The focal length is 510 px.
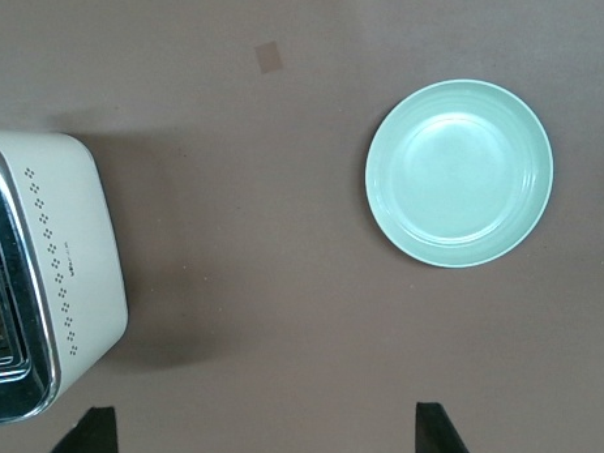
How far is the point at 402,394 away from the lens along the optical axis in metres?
0.596

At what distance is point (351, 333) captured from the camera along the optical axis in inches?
23.09

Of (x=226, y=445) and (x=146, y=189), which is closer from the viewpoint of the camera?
(x=146, y=189)

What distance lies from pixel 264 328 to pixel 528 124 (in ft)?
1.205

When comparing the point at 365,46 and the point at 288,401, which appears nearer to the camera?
the point at 365,46

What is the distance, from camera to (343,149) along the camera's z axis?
55.6cm

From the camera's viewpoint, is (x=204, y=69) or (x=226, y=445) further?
(x=226, y=445)

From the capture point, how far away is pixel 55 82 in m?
0.552

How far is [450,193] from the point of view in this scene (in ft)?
1.815

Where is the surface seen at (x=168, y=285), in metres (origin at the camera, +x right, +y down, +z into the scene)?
(-0.154, 0.068, 0.583)

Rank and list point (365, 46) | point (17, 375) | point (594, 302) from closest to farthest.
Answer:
point (17, 375)
point (365, 46)
point (594, 302)

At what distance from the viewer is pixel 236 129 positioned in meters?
0.555

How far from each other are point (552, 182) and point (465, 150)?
10.5cm

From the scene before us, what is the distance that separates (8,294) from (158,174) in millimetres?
212

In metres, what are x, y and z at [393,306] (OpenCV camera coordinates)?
(0.105, 0.091, 0.580)

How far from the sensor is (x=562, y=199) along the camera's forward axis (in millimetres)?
558

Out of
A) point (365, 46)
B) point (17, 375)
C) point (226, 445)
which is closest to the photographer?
point (17, 375)

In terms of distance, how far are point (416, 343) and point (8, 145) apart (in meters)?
0.460

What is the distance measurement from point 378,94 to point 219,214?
0.219 m

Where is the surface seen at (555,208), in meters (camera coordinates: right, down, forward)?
(0.281, -0.020, 0.559)

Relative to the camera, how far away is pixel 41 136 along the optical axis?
0.485m

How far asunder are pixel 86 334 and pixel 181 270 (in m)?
0.137

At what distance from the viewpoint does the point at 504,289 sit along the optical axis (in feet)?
1.884
